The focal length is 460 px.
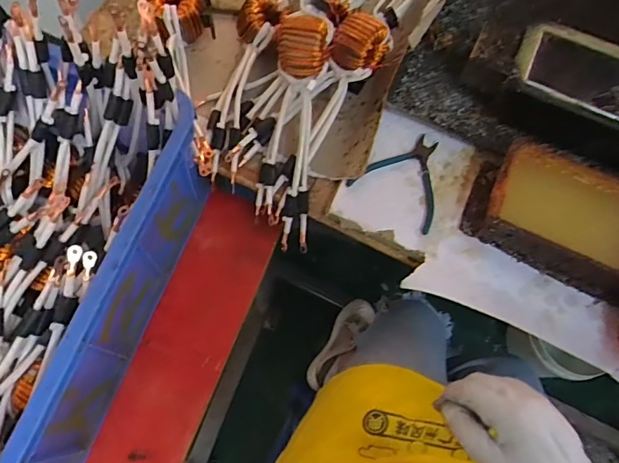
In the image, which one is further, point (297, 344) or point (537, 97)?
point (297, 344)

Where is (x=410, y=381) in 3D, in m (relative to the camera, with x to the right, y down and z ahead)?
(0.130, 0.193, 0.596)

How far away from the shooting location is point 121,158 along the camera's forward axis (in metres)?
0.63

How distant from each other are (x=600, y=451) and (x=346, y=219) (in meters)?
1.24

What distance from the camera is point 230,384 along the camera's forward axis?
3.618 feet

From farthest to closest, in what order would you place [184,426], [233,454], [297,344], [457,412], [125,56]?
[297,344] > [233,454] > [184,426] > [125,56] > [457,412]

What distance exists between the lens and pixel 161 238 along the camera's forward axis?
627mm

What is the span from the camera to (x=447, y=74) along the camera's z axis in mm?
721

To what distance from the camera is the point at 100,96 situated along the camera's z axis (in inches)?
22.34

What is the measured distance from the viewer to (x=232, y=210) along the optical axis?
0.70m

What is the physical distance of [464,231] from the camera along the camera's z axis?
64.2 centimetres

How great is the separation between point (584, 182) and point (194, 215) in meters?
0.56

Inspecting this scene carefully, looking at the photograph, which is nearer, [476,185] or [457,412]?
[457,412]

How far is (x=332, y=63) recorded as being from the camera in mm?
681

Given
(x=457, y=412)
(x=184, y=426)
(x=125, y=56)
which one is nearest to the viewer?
(x=457, y=412)

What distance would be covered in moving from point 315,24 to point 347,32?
0.07 meters

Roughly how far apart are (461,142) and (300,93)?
0.831 ft

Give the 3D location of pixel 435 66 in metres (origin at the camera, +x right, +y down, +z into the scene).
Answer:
(0.200, -0.261, 0.734)

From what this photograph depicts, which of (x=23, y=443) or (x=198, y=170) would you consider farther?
(x=198, y=170)

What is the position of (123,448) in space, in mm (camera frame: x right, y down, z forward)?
(-239, 279, 586)

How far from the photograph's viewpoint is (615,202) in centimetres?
61.3

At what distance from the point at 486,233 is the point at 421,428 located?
0.26 m

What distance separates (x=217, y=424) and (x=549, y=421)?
862 millimetres
